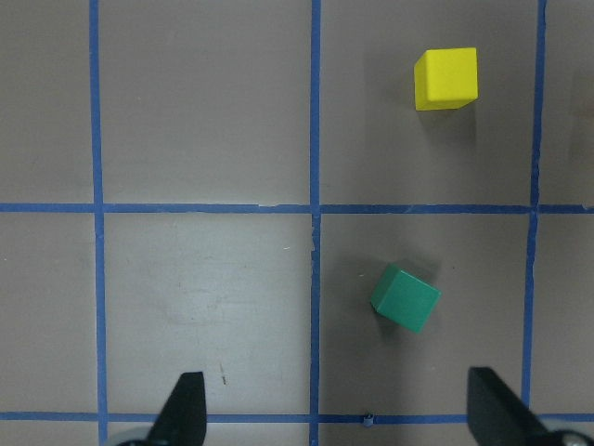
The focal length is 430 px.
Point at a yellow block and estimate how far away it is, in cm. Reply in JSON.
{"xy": [446, 73], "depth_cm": 41.8}
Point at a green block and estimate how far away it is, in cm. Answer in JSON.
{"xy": [403, 297], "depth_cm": 42.8}
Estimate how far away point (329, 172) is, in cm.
47.1
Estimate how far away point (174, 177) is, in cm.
47.1
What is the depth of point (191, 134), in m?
0.468
